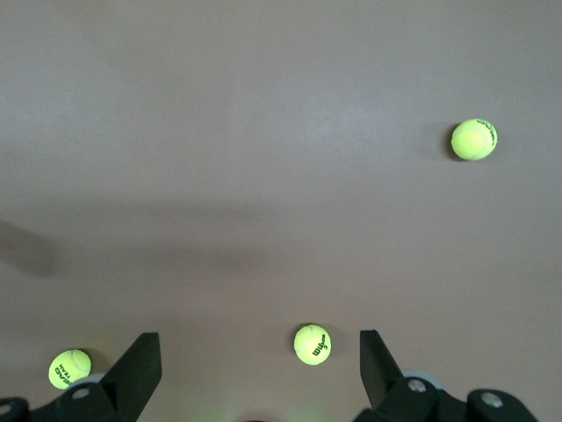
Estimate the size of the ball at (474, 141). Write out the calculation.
Real span: about 6.7 cm
Opposite edges: (474, 119), (474, 160)
Span in the image = 160 - 119 = 41 px
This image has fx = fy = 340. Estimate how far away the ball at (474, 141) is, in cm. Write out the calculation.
Distance from the camera = focal length * real span / span in the image = 340 * 6.7 / 41 = 55.6 cm
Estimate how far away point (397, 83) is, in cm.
58.2
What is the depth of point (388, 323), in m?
0.656
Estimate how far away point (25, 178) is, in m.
0.608
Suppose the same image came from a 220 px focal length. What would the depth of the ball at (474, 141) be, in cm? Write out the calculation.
Distance from the camera = focal length * real span / span in the image = 220 * 6.7 / 41 = 36.0 cm
